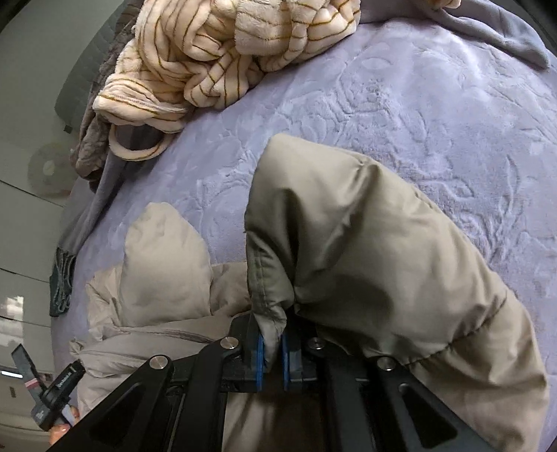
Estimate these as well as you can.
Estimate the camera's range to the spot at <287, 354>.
Looks like 74 mm.
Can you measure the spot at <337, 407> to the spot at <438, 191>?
Roughly 112 mm.
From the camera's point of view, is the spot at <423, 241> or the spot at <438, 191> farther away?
That would be the spot at <438, 191>.
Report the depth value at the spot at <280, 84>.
I'd estimate 218 mm.
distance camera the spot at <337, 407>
46 mm.
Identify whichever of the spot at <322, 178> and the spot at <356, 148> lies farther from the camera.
The spot at <356, 148> is more distant.
